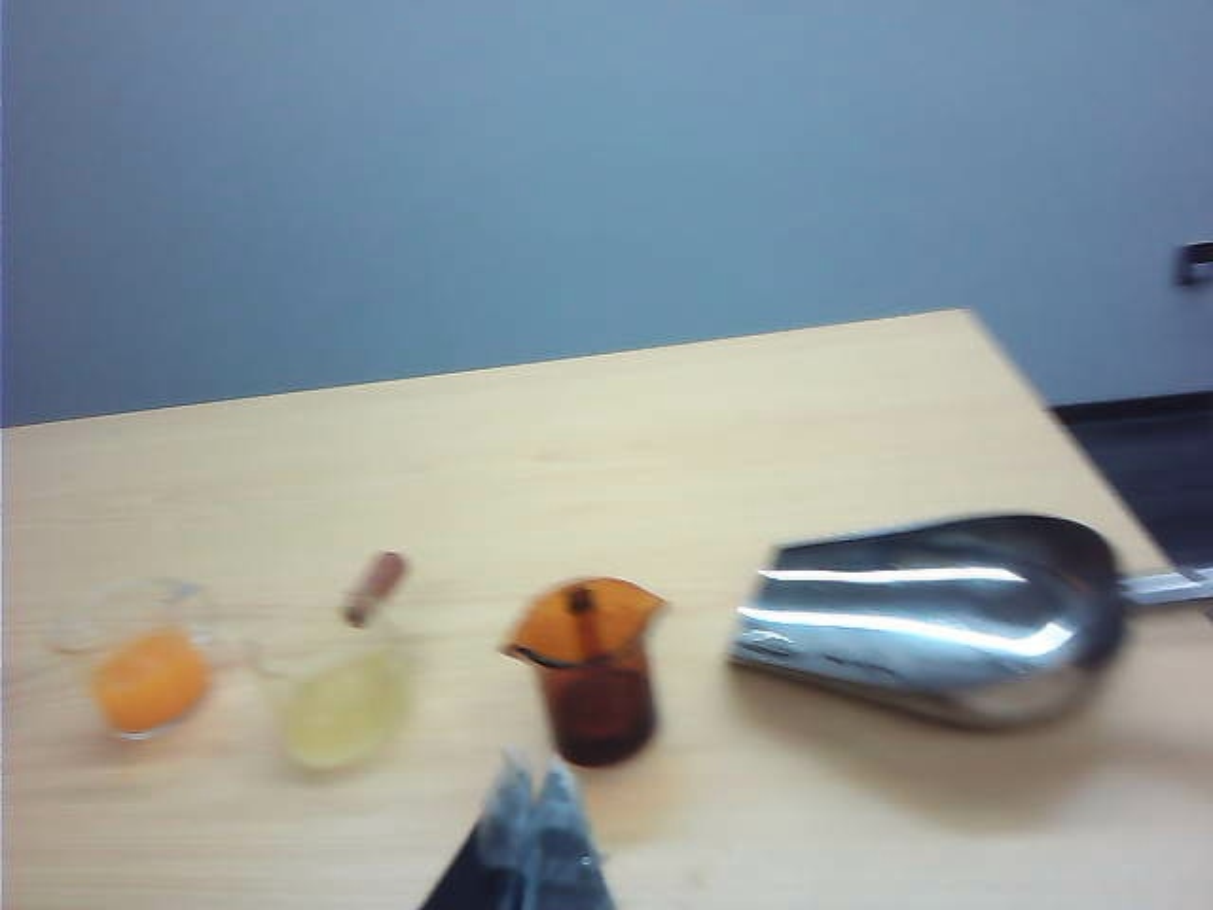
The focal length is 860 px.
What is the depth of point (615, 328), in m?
1.832
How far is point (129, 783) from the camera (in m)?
0.406
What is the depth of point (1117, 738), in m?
0.342
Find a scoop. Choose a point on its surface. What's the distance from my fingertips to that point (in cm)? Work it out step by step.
Where the fingertips would meet: at (536, 787), depth ≈ 9.6 cm
Scoop: at (982, 620), depth ≈ 38.1 cm
Ahead = object depth - fingertip depth = 38.1 - 9.6 = 28.5 cm
Right of the fingertips ≈ 17.0 cm
Down from the fingertips ≈ 3.7 cm
Total distance = √(ahead² + right² + down²) = √(28.5² + 17.0² + 3.7²) = 33.4 cm
